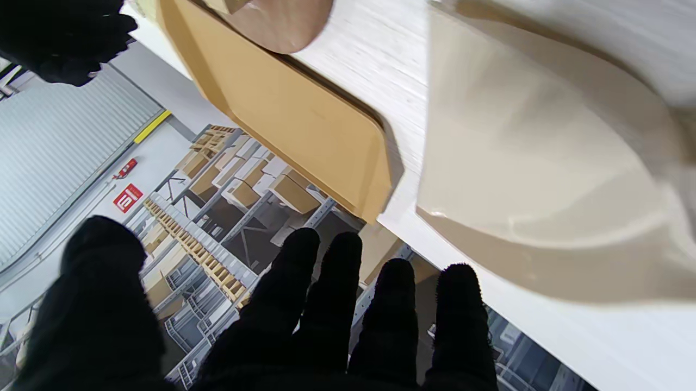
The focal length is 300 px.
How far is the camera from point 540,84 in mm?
174

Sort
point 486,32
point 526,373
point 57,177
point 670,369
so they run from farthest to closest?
point 57,177 → point 526,373 → point 670,369 → point 486,32

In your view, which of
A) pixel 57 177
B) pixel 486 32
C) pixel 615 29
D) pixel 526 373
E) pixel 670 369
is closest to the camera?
pixel 615 29

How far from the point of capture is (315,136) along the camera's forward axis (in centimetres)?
40.5

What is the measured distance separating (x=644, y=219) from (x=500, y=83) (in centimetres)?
13.1

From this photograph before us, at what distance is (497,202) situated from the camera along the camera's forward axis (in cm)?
28.2

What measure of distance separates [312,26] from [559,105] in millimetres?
189

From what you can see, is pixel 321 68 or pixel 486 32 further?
pixel 321 68

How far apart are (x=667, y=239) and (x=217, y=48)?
0.488 metres

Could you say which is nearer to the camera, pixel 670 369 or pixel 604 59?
pixel 604 59

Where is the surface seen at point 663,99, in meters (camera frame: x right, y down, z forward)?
(0.156, -0.049, 0.138)

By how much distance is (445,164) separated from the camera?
0.957 feet

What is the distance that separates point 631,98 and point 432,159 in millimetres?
161

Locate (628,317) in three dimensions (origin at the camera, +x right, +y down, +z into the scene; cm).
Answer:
(28.5, 11.3, 28.4)

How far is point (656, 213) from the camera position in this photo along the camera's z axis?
18.4 centimetres

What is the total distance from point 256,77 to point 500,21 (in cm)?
31.0

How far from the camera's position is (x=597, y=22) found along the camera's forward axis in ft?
0.439

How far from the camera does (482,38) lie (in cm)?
17.6

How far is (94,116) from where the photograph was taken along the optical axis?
0.786m

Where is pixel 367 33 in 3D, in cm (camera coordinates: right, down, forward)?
(2.5, -13.3, 23.4)

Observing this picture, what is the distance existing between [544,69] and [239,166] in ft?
2.376

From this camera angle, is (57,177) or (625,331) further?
(57,177)

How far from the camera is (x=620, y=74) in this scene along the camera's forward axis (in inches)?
5.60
